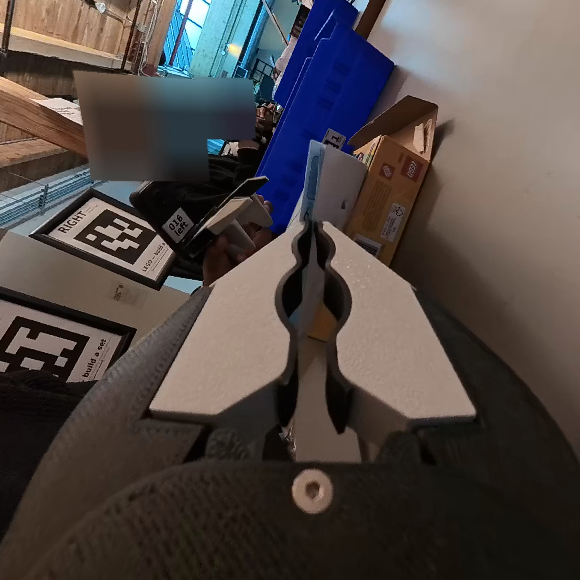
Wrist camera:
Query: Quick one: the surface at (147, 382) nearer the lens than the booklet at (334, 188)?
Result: yes
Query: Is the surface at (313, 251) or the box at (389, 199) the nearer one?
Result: surface at (313, 251)
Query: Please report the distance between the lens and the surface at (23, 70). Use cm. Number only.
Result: 369.0
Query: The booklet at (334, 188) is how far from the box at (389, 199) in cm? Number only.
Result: 6.2
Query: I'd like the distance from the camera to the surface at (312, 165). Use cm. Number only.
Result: 18.1
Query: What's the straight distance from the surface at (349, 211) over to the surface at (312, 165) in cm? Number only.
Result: 6.3
